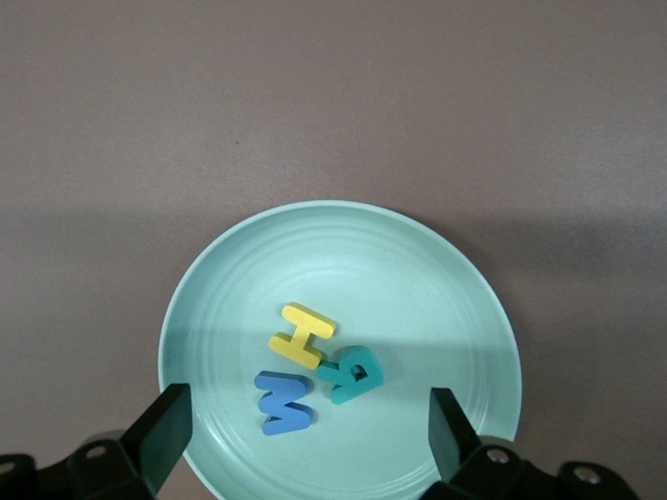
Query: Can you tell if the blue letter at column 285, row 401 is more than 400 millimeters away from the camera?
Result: No
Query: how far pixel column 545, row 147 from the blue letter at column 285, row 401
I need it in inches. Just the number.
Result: 8
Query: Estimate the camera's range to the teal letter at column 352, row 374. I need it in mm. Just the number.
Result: 233
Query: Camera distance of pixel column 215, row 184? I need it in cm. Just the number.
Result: 24
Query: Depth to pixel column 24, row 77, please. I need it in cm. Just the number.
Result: 25
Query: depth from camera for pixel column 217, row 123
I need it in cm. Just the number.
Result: 24
